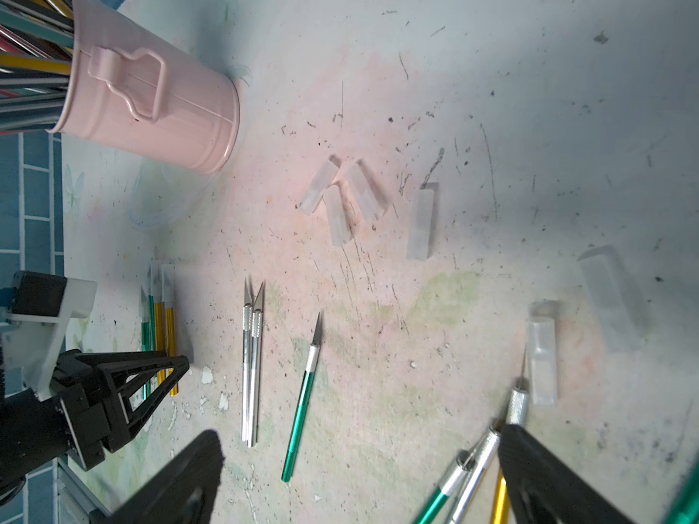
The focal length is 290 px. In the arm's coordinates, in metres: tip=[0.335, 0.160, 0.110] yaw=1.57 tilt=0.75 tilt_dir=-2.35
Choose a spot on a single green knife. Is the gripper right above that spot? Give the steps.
Single green knife: at (302, 405)
Spot straight below the gripper: (446, 366)
Gap right in the picture ≈ -0.112 m
Gap up in the picture ≈ -0.044 m
Picture right, in the arm's axes = (cos(yaw), sin(yaw)) = (cos(1.57), sin(1.57)) = (0.001, 1.000)
Picture up, in the arm's axes = (-sin(yaw), cos(yaw)) = (-1.000, 0.001)
Move = gap right × picture right + gap up × picture up = -0.112 × (0.001, 1.000) + (-0.044) × (-1.000, 0.001) = (0.044, -0.112) m
New position = tip + move = (0.335, 0.160) + (0.044, -0.112) = (0.379, 0.048) m
Length of the move = √(0.044² + (-0.112)²) = 0.120 m
Lined up (within 0.02 m)? 0.120 ≥ 0.02, so no
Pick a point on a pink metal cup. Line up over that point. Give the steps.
Pink metal cup: at (158, 99)
Spot straight below the gripper: (446, 366)
Gap right in the picture ≈ -0.188 m
Gap up in the picture ≈ 0.173 m
Picture right, in the arm's axes = (cos(yaw), sin(yaw)) = (cos(1.57), sin(1.57)) = (0.001, 1.000)
Picture up, in the arm's axes = (-sin(yaw), cos(yaw)) = (-1.000, 0.001)
Move = gap right × picture right + gap up × picture up = -0.188 × (0.001, 1.000) + 0.173 × (-1.000, 0.001) = (-0.173, -0.188) m
New position = tip + move = (0.335, 0.160) + (-0.173, -0.188) = (0.162, -0.028) m
Length of the move = √((-0.173)² + (-0.188)²) = 0.255 m
Lined up before moving (within 0.02 m)? 0.255 ≥ 0.02, so no
